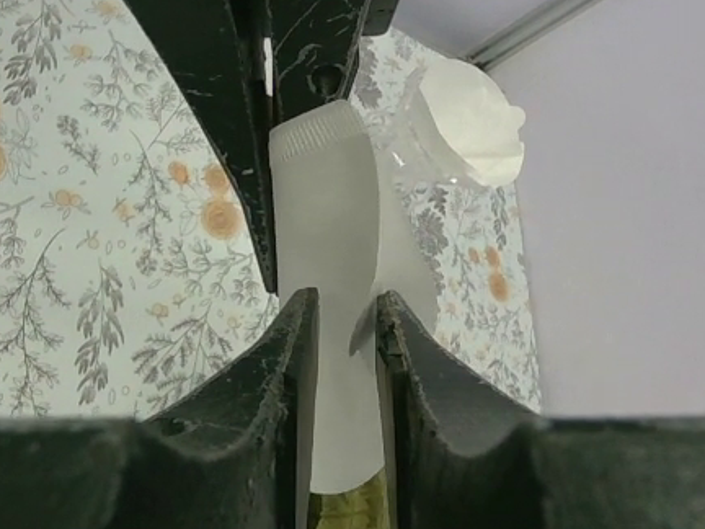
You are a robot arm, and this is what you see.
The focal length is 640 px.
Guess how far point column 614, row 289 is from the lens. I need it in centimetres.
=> 78.6 cm
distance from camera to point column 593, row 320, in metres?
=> 0.801 m
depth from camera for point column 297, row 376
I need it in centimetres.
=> 9.8 cm
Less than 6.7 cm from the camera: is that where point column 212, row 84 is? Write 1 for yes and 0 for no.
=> 0
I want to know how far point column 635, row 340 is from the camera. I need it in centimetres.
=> 75.4 cm
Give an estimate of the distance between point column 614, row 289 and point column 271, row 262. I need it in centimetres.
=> 69.2 cm
